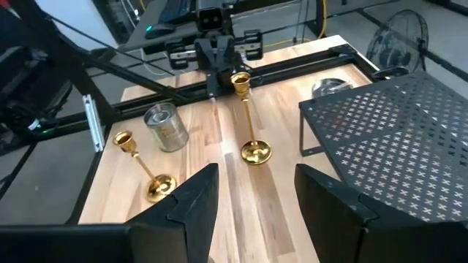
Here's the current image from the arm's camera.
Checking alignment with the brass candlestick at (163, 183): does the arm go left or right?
Left

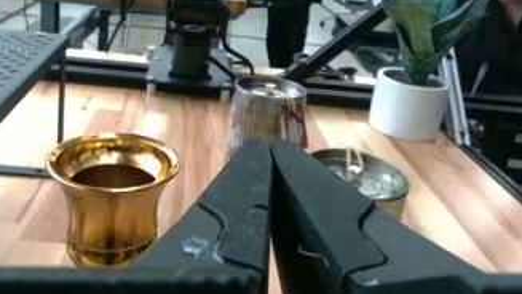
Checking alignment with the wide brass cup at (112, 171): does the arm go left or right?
Left

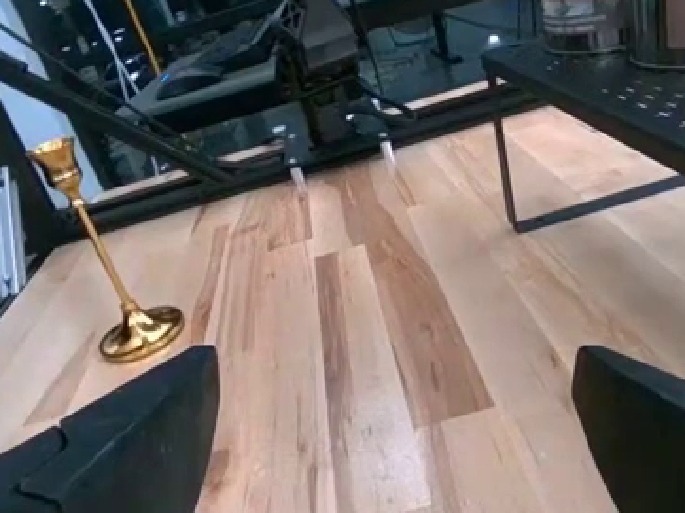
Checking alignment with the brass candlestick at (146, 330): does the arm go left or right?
Left

